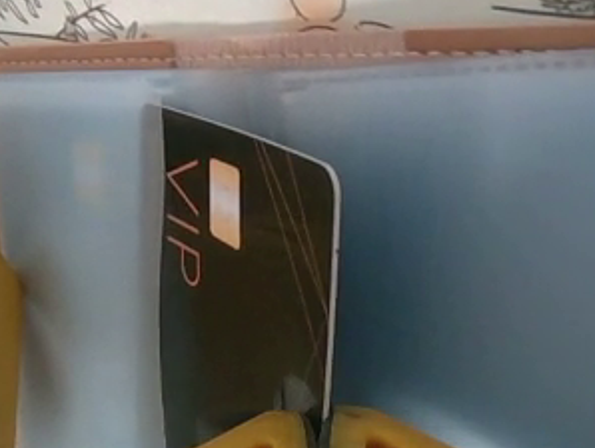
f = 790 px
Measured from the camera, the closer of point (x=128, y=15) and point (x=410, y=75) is point (x=410, y=75).
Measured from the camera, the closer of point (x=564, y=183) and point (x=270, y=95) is point (x=564, y=183).
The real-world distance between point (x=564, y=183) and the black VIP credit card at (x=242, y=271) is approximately 1.8in.
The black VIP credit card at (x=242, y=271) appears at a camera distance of 4.4in.
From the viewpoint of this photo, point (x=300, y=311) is 4.0in away.
